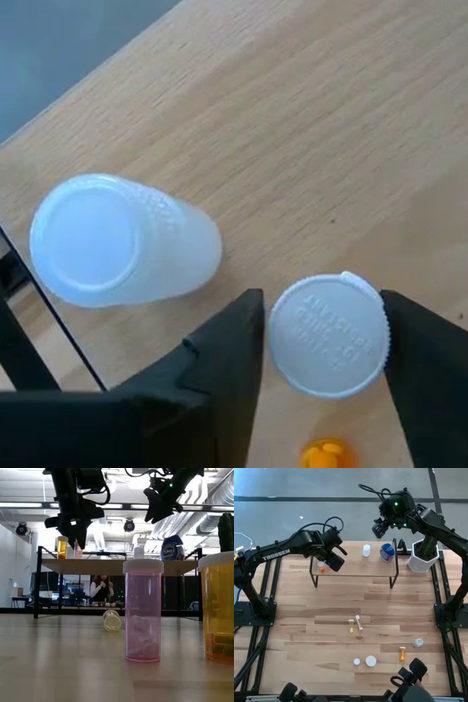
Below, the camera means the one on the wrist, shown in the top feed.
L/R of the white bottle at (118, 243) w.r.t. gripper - left
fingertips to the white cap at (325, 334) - 1.8 cm
